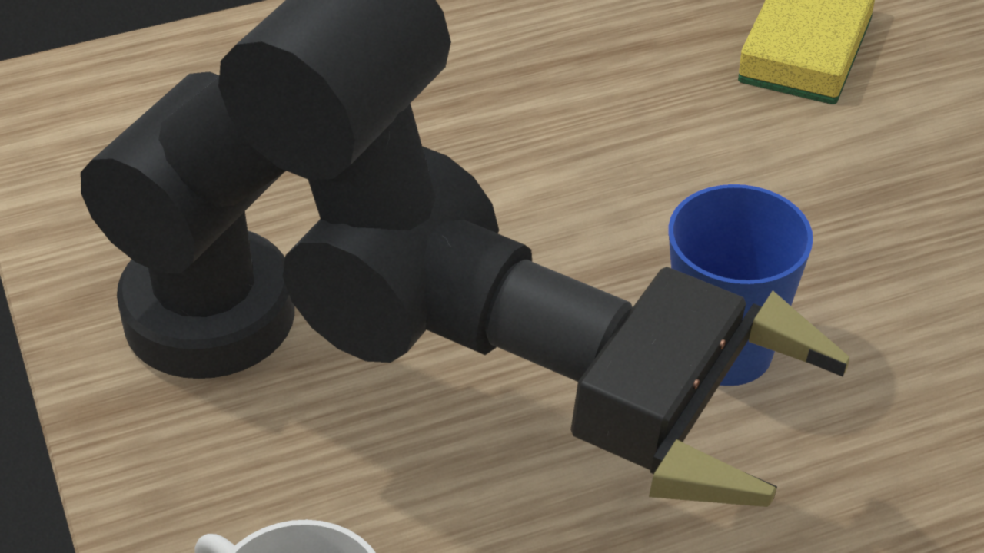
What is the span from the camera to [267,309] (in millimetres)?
1082

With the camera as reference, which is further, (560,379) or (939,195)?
(939,195)

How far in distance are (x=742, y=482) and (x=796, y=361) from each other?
0.261m

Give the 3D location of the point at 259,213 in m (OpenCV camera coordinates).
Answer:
(-0.157, -0.043, 1.194)

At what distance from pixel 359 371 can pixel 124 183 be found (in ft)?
0.638

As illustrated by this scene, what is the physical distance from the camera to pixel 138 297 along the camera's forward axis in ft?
3.576

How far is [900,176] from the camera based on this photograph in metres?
1.217

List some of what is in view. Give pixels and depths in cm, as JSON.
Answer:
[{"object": "cup", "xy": [743, 251], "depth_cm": 108.6}]

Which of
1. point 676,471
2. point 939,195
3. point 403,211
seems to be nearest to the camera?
point 676,471

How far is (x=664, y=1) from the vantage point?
1359mm

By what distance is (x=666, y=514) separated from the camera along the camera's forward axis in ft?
3.326

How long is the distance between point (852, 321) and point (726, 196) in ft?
0.428

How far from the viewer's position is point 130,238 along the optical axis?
3.369 feet

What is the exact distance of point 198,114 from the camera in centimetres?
95.6

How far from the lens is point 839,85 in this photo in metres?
1.259

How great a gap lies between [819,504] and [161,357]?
0.404m

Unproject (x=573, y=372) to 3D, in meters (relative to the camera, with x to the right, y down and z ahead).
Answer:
(0.042, 0.049, 0.913)

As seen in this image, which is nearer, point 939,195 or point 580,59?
point 939,195
